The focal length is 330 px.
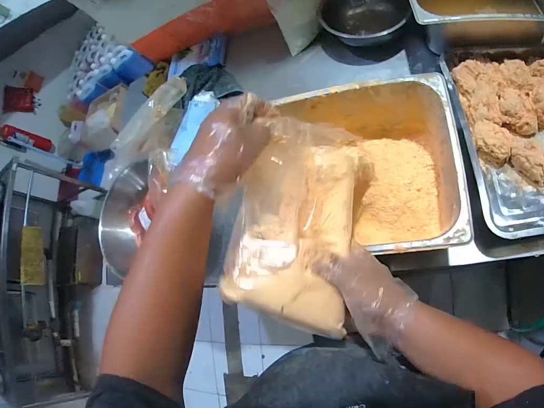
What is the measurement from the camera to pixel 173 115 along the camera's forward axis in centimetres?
76.1

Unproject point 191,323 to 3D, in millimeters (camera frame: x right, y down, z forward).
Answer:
(-91, 126, 328)

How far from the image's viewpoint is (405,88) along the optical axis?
1.491 feet

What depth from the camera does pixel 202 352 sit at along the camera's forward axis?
158.5 centimetres

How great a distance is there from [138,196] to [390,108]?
1.965ft

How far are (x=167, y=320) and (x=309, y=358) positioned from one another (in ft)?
0.588

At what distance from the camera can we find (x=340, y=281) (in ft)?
1.014

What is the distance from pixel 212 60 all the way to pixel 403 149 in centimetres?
54.0

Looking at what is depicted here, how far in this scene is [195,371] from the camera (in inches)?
63.29

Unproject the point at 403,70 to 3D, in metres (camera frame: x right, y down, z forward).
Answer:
(0.260, -0.283, 0.591)

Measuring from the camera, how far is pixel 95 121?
2031 mm

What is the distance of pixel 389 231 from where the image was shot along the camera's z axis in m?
0.501

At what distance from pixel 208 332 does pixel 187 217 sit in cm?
145.0

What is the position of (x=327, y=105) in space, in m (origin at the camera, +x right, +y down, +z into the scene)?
(0.088, -0.164, 0.518)

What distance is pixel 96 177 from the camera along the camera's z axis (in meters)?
2.158

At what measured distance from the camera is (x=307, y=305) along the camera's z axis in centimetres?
31.6

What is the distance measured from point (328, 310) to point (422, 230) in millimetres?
276
